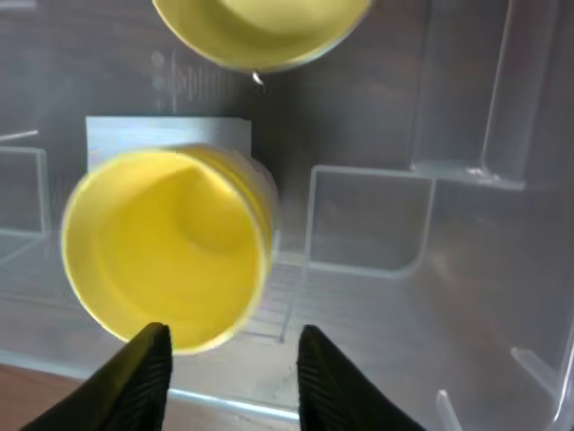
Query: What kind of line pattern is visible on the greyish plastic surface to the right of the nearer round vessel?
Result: The surface bears a pale, roughly rectangular outline with a rounded corner.
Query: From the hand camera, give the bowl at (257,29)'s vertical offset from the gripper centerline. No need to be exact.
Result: 8 cm up
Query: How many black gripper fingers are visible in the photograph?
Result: Two black gripper fingers are visible.
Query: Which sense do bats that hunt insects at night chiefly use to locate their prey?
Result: They chiefly use hearing, by means of echolocation.
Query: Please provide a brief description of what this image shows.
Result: The image shows yellow, round, open-topped vessels in a greyish plastic container, with black gripper fingers at the lower edge.
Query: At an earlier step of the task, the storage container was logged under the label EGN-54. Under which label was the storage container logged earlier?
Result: The storage container was logged under the label EGN-54.
